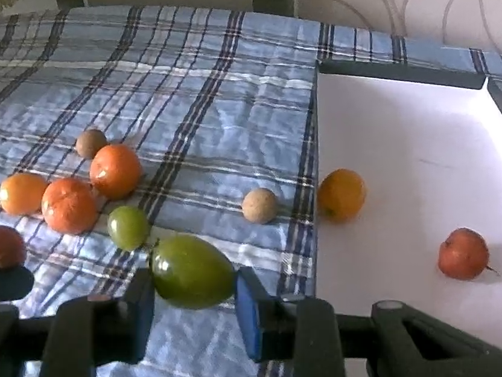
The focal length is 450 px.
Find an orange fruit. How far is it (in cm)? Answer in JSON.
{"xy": [343, 188], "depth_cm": 27.2}
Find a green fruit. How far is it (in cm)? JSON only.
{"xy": [192, 273], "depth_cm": 14.0}
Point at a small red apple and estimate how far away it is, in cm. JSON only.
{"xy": [463, 254], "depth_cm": 22.0}
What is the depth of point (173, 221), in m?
0.307
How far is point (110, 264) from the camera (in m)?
0.280
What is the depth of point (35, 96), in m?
0.466
